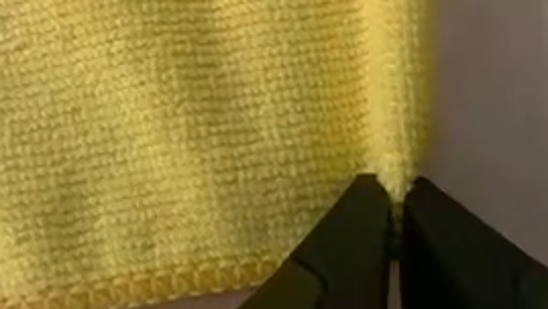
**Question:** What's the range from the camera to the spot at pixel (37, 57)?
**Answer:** around 113 millimetres

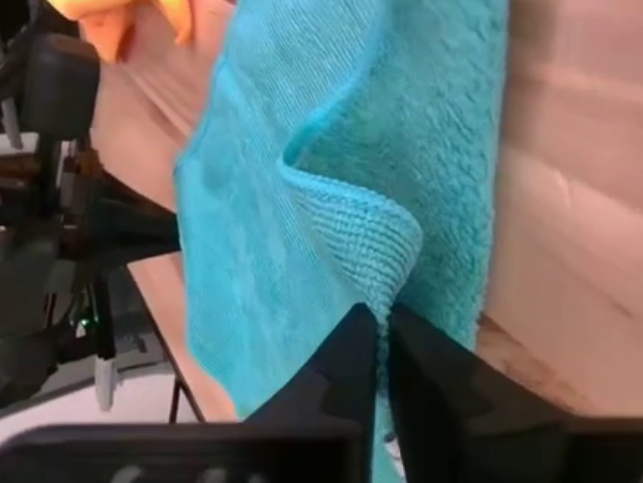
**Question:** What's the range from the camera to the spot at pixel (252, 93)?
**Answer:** around 193 millimetres

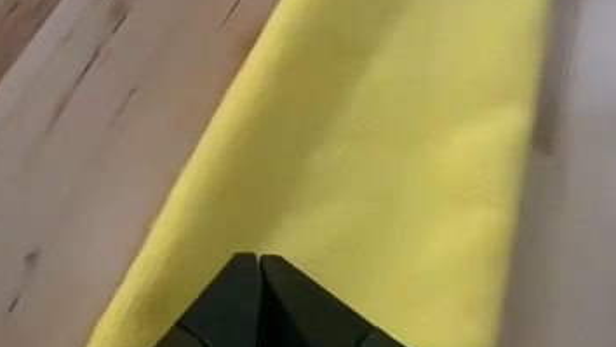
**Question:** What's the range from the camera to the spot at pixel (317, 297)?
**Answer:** around 85 millimetres

